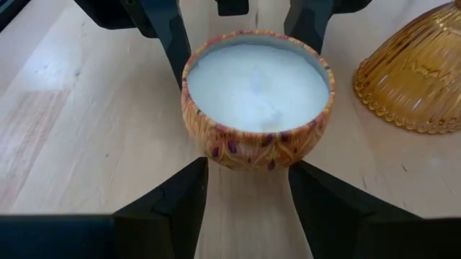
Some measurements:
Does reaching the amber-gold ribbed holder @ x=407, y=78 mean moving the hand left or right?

right

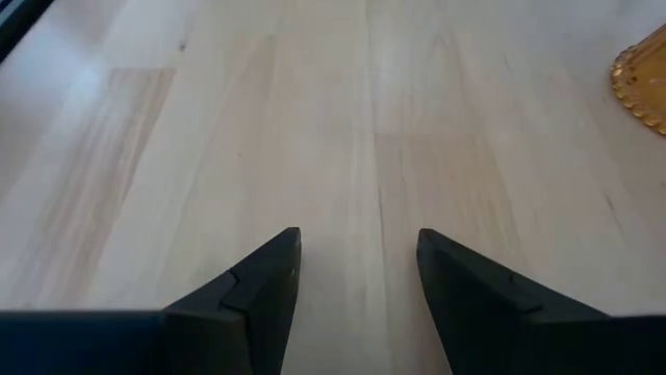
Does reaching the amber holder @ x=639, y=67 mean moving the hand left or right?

right

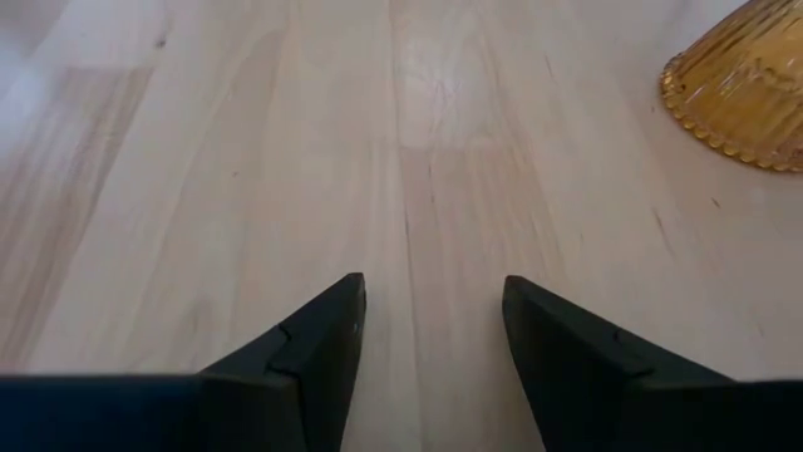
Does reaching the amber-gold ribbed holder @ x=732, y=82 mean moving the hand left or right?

right

